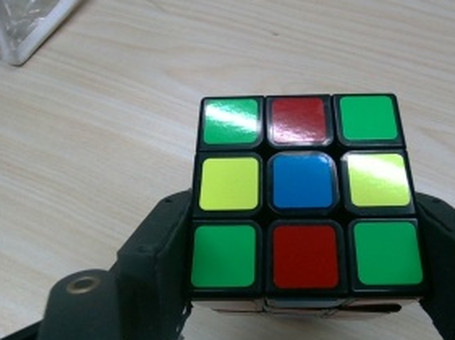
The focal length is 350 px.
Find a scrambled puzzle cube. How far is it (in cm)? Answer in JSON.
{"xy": [305, 250], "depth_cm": 8.0}
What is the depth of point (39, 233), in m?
0.174
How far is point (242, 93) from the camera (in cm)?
21.3
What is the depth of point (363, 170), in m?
0.089
